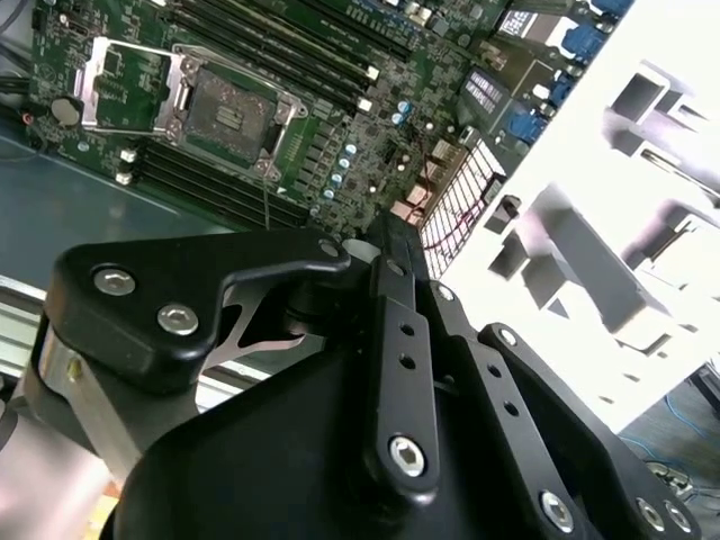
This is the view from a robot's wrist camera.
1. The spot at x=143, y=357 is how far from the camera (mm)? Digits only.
67
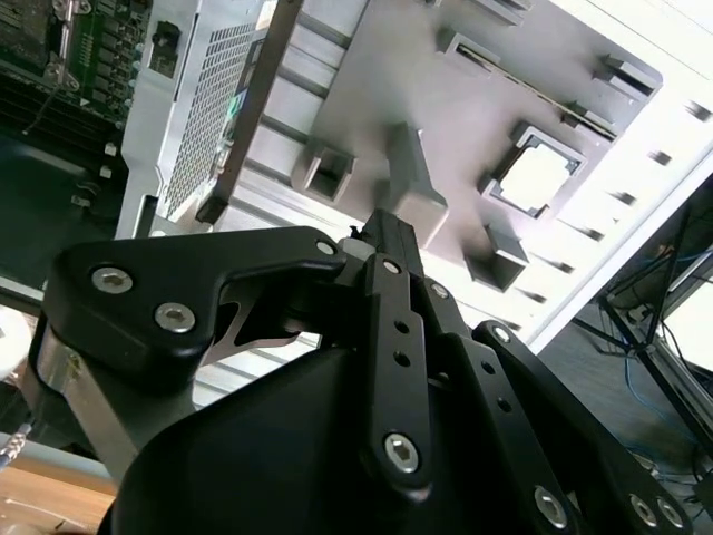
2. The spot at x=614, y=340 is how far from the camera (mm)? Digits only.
1106
